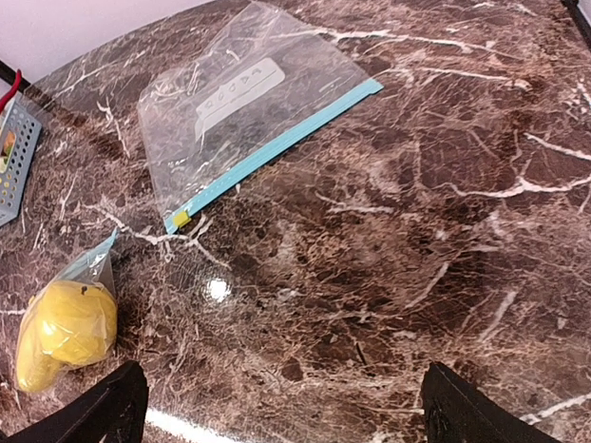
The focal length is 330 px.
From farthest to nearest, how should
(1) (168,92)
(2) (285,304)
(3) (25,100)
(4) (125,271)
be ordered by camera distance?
(3) (25,100) > (1) (168,92) > (4) (125,271) > (2) (285,304)

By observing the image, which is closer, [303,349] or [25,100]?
[303,349]

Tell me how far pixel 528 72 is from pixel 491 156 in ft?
0.359

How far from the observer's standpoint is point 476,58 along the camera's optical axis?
0.814 ft

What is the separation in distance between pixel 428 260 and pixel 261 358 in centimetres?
13.7

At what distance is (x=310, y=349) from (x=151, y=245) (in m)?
0.174

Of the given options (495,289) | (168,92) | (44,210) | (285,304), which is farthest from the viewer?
(44,210)

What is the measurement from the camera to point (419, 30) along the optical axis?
0.907 feet

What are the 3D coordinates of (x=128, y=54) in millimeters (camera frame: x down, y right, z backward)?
(-269, -267, -430)

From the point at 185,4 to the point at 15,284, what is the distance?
1.695 feet

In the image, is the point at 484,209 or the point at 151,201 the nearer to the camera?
the point at 484,209

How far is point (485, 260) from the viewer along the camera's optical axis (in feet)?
0.648

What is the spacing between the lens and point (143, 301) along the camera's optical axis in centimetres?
26.7

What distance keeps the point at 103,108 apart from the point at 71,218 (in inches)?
6.67

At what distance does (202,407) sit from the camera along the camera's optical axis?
0.722ft

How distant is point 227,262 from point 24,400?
365mm

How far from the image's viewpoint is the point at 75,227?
331 millimetres

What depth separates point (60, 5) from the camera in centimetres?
40.7

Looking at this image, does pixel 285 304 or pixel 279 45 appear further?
pixel 279 45

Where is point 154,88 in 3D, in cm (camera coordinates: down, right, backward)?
(-16.9, -17.9, -36.6)

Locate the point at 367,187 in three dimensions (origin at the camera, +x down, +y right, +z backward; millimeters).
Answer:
(-25, 54, -241)

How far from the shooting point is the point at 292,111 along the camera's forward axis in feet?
0.919

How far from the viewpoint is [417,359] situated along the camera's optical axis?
0.191 metres
